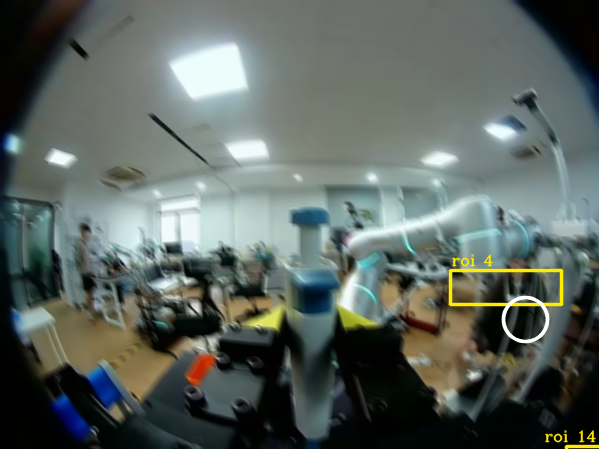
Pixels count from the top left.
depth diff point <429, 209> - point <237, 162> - 2.19 meters
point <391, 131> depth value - 2.49 meters
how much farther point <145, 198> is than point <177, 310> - 2.09 meters
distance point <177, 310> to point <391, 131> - 4.02 meters
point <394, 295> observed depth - 3.40 meters
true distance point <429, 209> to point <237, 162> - 5.75 meters
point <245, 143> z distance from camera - 2.65 meters
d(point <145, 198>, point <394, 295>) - 6.79 meters
